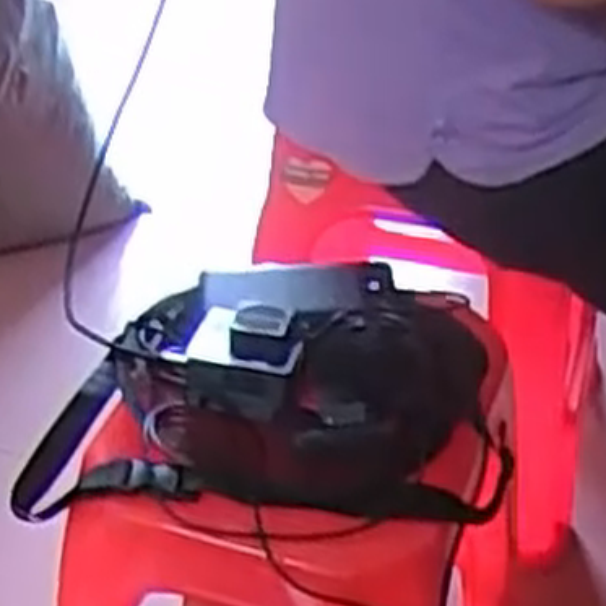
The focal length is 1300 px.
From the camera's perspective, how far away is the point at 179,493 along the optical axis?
906 mm

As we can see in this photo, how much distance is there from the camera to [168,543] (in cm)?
89.3

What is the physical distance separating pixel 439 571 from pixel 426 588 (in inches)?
0.58

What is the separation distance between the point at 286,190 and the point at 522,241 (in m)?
0.27

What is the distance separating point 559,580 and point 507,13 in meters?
0.67

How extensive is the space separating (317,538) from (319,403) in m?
0.10

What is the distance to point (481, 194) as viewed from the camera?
1186 mm

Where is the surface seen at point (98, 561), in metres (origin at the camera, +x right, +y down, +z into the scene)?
(-0.144, 0.182, 0.917)

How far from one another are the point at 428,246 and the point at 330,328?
709mm

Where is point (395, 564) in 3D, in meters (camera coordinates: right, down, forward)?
(0.061, 0.174, 0.877)

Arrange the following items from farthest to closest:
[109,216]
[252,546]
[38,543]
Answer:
[38,543]
[109,216]
[252,546]

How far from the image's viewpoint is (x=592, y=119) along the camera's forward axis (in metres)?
1.14

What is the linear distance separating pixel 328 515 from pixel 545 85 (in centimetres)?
43.7

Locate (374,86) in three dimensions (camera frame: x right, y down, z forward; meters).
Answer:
(0.064, -0.194, 1.169)

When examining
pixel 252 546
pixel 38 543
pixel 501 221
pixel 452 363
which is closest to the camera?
pixel 252 546

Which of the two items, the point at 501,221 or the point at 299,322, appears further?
the point at 501,221

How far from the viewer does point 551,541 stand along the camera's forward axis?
147.6 cm

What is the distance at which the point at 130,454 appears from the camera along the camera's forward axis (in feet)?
3.04

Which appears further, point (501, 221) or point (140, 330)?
point (501, 221)

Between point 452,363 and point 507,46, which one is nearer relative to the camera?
point 452,363

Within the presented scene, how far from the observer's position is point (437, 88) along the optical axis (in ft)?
3.71

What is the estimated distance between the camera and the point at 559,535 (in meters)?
1.49

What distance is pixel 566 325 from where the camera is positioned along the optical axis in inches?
56.91
